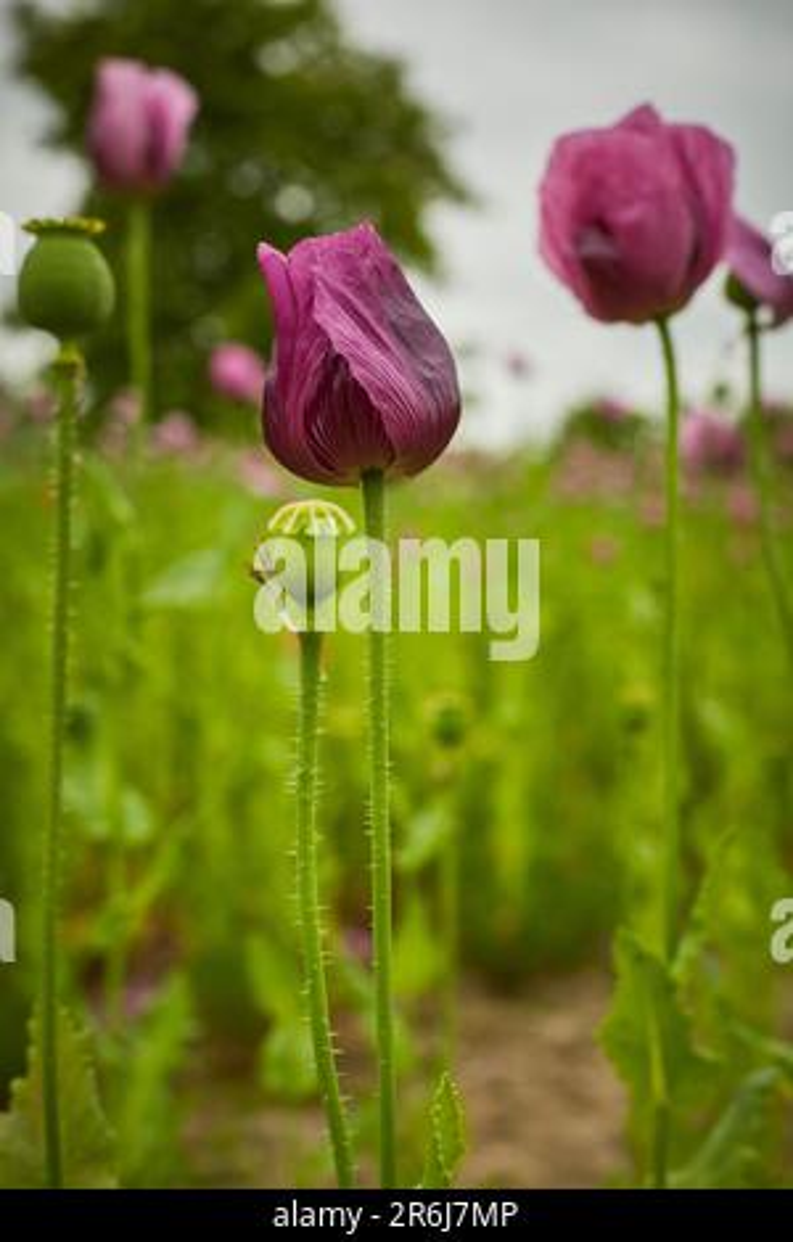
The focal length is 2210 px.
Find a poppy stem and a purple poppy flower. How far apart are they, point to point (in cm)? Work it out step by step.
Poppy stem: at (670, 717), depth ≈ 76.7 cm
Purple poppy flower: at (352, 363), depth ≈ 60.9 cm
Offset across the image ≈ 15.0 cm
Depth offset = 76.7 - 60.9 = 15.8 cm
Total distance = √(offset across the image² + depth offset²) = √(15.0² + 15.8²) = 21.8 cm
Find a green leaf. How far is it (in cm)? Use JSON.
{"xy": [651, 1031], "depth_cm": 78.8}
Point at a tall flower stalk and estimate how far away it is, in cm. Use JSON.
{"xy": [643, 273], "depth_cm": 75.4}
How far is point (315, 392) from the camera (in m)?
0.614
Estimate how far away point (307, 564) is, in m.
0.623
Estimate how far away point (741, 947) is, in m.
1.094
